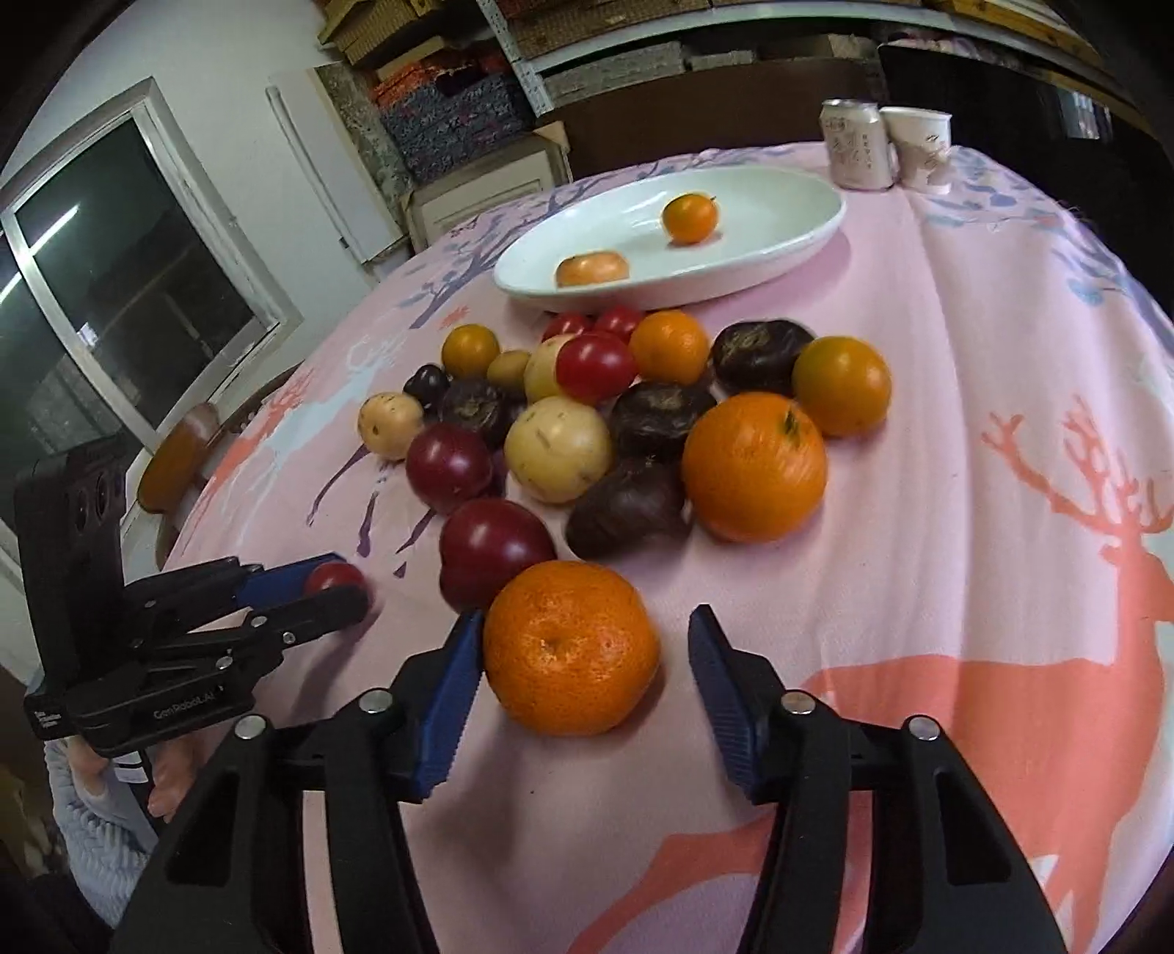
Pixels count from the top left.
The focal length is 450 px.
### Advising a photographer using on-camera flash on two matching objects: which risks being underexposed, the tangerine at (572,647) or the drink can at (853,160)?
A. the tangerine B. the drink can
B.

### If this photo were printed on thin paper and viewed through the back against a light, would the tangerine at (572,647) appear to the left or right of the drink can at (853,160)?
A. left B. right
B.

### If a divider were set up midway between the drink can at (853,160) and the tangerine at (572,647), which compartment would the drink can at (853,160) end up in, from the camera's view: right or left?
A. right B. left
A.

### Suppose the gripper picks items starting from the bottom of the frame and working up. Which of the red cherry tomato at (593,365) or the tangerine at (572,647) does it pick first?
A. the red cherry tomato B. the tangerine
B.

